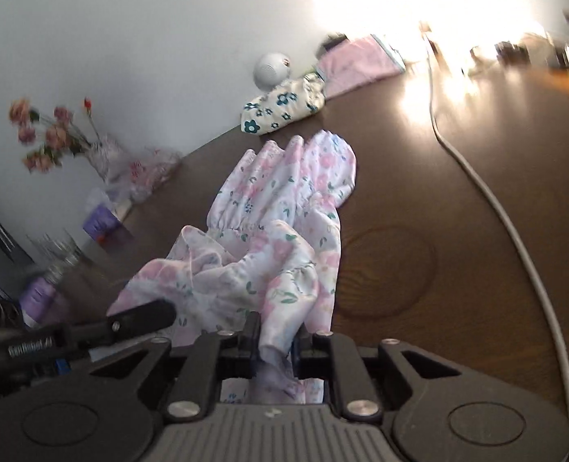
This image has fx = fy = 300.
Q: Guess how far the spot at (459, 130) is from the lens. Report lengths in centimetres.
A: 26.1 centimetres
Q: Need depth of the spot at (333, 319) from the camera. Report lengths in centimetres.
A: 18.7 centimetres
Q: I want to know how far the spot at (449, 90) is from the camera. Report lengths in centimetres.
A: 33.3 centimetres
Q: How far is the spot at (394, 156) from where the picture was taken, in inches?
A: 11.3 inches
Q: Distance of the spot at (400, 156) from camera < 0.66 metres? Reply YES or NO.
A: YES
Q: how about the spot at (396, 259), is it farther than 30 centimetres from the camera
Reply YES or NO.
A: NO
